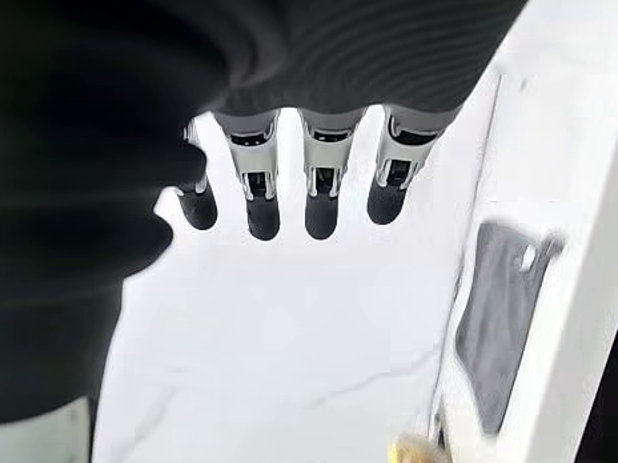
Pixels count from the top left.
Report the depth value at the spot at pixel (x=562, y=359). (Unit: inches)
About 14.0 in from the camera.
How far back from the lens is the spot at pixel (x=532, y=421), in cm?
Estimated at 37.6 cm.
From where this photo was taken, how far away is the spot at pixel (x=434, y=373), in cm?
Depth: 93.0 cm.
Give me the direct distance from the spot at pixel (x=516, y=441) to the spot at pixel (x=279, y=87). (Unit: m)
About 0.462 m apart.
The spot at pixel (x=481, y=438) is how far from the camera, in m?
0.527 m.
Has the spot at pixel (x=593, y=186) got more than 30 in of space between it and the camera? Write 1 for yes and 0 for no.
0
